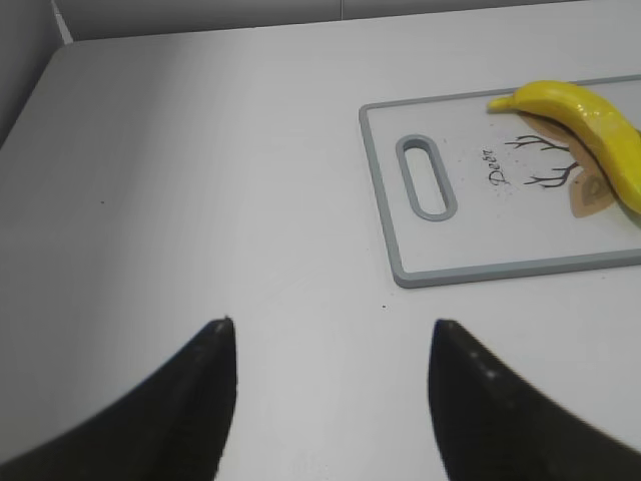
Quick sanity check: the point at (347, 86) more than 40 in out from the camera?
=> Nope
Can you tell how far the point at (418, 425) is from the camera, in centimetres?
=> It's roughly 32 cm from the lens.
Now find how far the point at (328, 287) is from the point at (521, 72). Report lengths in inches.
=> roughly 14 in
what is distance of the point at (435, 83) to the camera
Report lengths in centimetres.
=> I'd estimate 55 cm.
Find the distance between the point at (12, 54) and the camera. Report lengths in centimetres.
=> Somewhere near 58 cm.
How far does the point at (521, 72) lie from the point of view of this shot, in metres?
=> Depth: 0.56 m.
